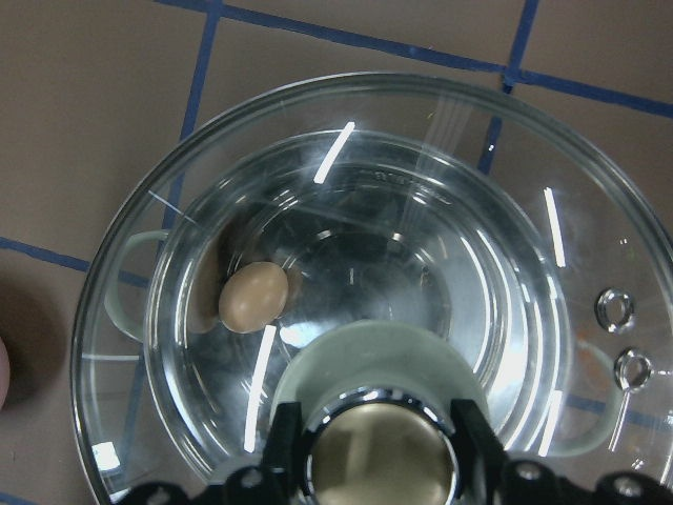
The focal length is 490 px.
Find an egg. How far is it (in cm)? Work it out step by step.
Location: (253, 297)
Endpoints: (223, 321), (284, 272)
Span in pixels = √((284 - 223)² + (321 - 272)²) = 78 px
True span ≈ 4.8 cm
Depth = focal length · true span / span in pixels = 490 · 4.8 / 78 = 30.2 cm
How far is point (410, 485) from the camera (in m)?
0.130
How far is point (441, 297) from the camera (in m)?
0.305
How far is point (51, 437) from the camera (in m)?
0.446
